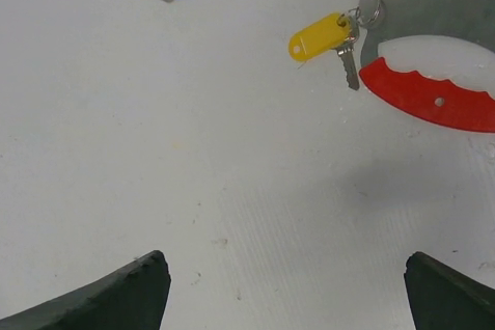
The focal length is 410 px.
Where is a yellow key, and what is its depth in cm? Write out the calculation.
Pixel: (329, 31)
Opposite edges: (290, 52), (350, 22)
Apparent size = √((350 - 290)² + (52 - 22)²) = 67 px
True size ≈ 4.9 cm
Distance = focal length · true size / apparent size = 410 · 4.9 / 67 = 30.0 cm
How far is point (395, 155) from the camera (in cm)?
28.5
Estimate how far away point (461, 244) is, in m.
0.277
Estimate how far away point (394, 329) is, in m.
0.301
